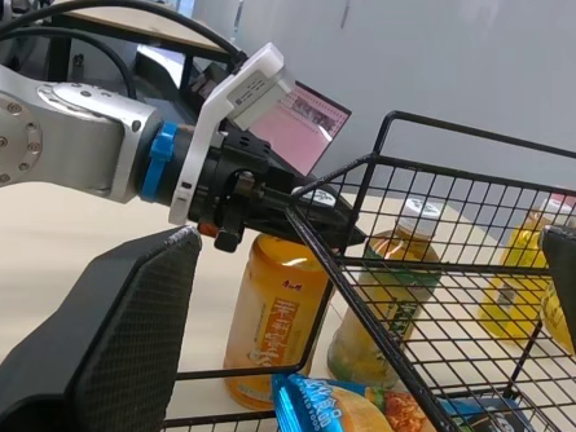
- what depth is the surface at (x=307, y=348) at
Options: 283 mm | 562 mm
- 283 mm
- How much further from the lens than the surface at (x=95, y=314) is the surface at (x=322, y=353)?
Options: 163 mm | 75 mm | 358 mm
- 358 mm
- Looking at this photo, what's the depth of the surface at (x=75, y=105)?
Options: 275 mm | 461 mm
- 275 mm
